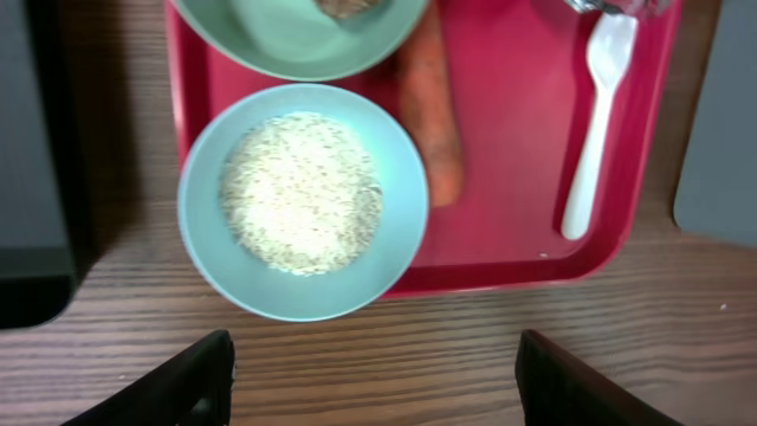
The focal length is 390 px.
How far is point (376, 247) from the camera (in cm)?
22.4
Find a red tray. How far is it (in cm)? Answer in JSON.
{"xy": [495, 246], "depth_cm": 27.3}
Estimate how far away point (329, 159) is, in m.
0.218
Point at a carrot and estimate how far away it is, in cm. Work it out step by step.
Position in the image: (427, 113)
Endpoints: (399, 109), (451, 101)
Apparent size = sqrt((451 - 399)**2 + (109 - 101)**2) = 53 px
Real size ~ 2.8 cm
Depth = focal length * real size / apparent size = 390 * 2.8 / 53 = 20.6 cm
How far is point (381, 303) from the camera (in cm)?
26.6
